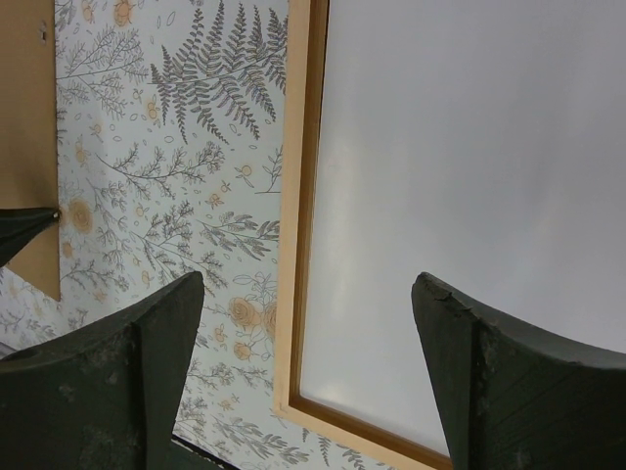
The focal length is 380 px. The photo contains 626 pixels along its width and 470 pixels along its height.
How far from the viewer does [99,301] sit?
43.1 centimetres

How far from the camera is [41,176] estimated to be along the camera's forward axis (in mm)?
423

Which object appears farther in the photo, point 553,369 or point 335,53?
point 335,53

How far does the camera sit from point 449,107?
22.0cm

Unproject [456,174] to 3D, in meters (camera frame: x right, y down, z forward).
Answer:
(0.086, -0.037, 0.227)

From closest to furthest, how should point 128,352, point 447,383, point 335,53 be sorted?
point 128,352 < point 447,383 < point 335,53

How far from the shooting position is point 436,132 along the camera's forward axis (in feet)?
0.743

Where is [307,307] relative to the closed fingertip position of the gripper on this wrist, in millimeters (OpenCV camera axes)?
(-1, 38, 148)

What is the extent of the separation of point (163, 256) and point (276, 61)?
0.680 ft

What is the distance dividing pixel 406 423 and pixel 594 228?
182 millimetres

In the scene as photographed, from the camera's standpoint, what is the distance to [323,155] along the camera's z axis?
0.864 feet

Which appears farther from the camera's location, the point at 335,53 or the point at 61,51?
the point at 61,51

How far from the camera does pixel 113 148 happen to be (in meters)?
0.360

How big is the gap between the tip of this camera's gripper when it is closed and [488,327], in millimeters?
74

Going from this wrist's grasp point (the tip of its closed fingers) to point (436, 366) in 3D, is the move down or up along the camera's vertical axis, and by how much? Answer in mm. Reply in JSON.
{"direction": "down", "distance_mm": 24}

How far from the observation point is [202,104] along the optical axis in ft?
0.984

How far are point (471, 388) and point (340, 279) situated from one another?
0.185 metres

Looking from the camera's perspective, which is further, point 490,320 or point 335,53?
point 335,53

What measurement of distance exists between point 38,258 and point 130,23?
1.028 ft

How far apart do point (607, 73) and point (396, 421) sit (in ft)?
0.831

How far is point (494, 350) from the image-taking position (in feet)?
0.277

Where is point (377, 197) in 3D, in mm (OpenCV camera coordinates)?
(43, -26, 253)

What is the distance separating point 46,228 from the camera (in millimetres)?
442

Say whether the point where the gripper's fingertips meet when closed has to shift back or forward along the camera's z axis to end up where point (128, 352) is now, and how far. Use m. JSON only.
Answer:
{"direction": "back", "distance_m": 0.060}

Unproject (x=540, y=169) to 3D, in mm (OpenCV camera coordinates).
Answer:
(125, -36, 207)

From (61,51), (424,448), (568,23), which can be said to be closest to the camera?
(568,23)

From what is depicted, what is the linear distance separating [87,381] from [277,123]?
230 millimetres
